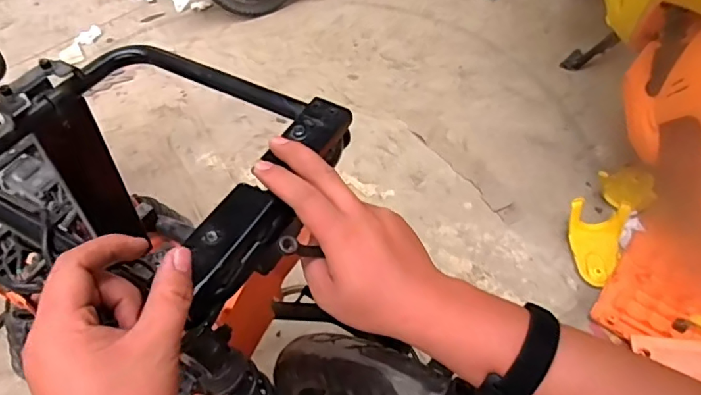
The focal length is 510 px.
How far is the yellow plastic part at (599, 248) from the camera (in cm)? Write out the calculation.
Edge pixels: (584, 198), (584, 281)
True size ≈ 17.1 cm
Size in pixels = 281 - 198 = 83 px
Distance from the camera = focal length * true size / size in pixels = 510 * 17.1 / 83 = 105.1 cm
